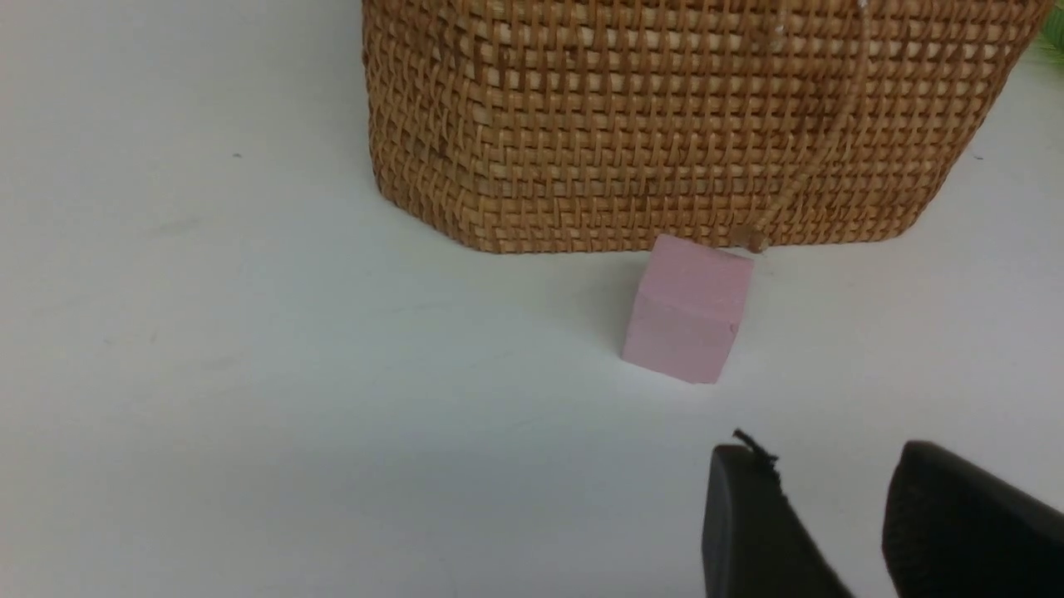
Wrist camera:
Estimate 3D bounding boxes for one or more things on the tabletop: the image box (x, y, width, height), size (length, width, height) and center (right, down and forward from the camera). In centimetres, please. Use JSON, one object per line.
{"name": "pink block", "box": [622, 235, 131, 148], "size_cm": [3.4, 3.1, 3.6], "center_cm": [5.3, 0.6, 26.2]}

